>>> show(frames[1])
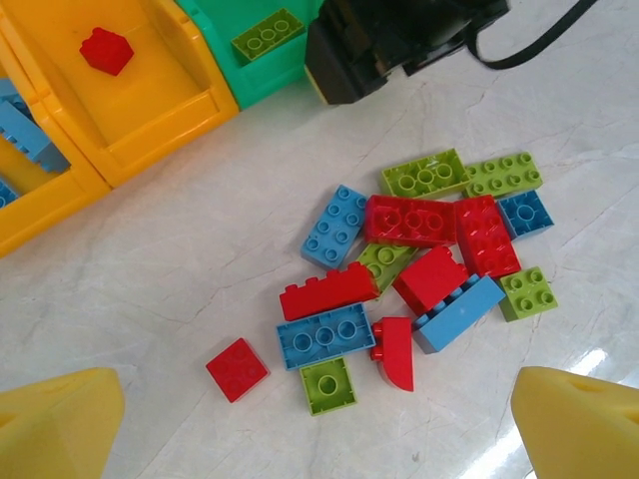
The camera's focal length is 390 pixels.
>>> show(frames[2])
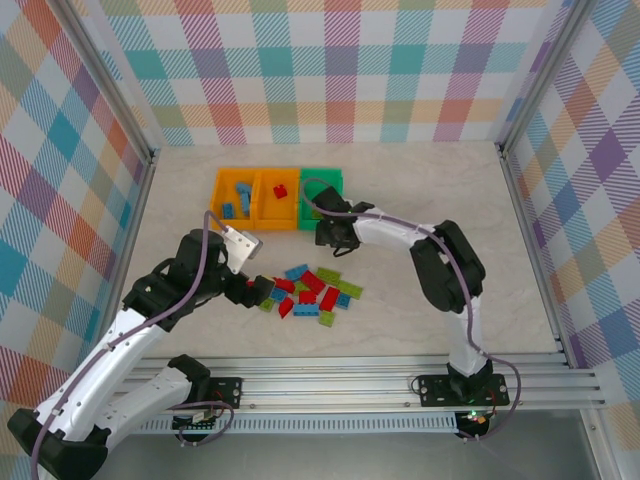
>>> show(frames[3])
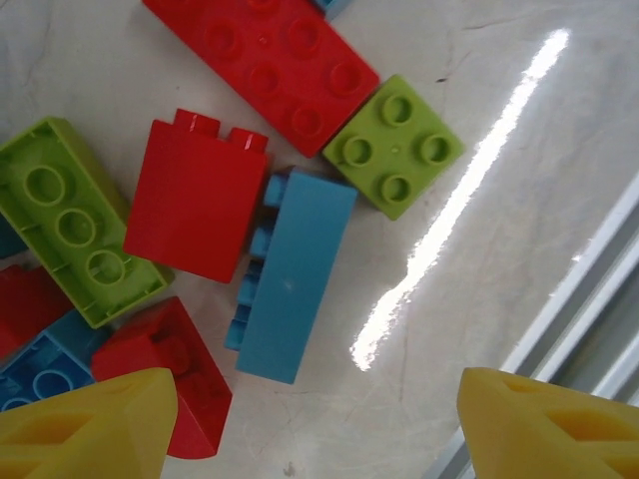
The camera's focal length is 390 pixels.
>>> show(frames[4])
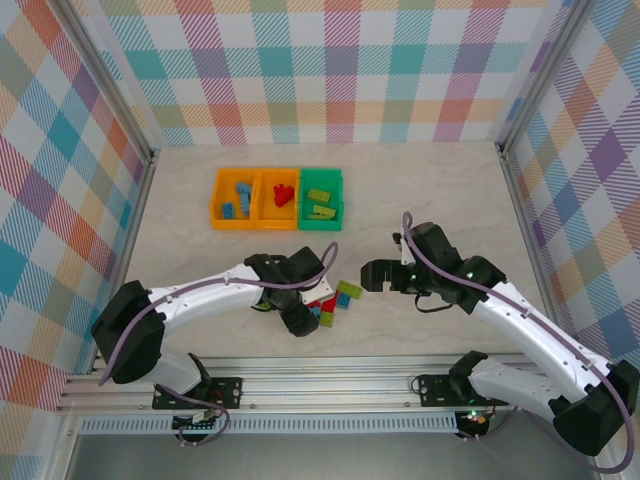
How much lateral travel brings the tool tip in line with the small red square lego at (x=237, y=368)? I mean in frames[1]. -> 5.3 cm to the left
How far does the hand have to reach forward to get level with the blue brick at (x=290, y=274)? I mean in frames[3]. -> 2.9 cm
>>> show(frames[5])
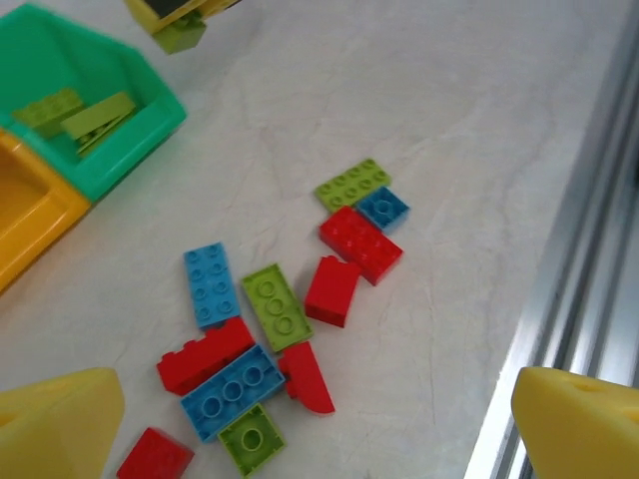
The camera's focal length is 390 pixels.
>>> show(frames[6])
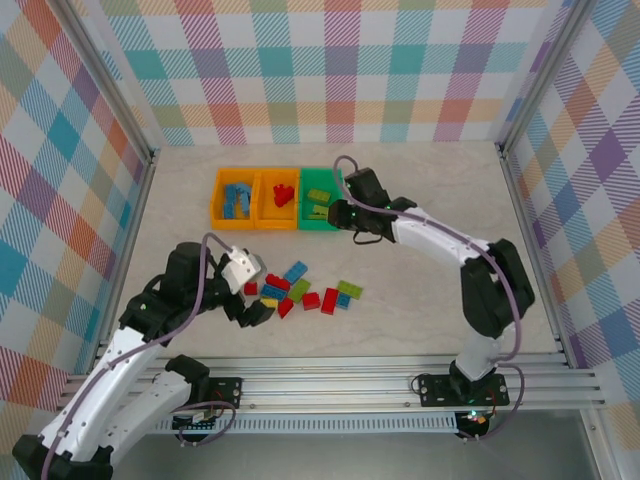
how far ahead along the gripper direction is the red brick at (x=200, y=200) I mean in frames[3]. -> 3.4 cm
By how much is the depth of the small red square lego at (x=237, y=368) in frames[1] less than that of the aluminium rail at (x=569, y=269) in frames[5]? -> 5.2 cm
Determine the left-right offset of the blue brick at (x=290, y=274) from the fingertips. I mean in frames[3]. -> 0.8 cm to the left
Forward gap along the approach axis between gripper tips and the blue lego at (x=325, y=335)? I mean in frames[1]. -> 15.0 cm
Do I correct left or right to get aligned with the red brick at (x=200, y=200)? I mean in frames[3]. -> left
